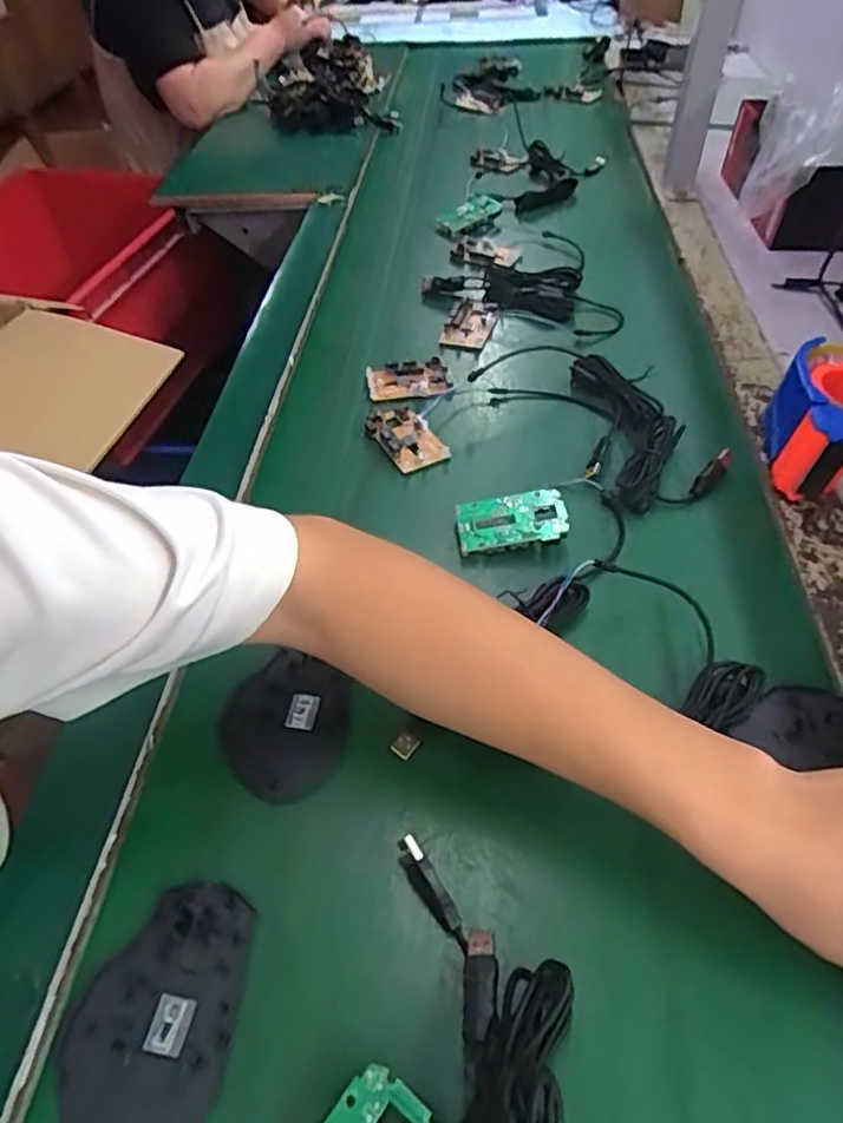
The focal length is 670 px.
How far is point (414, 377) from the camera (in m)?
0.615
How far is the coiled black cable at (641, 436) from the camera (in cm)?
54.8
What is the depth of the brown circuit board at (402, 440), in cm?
56.6
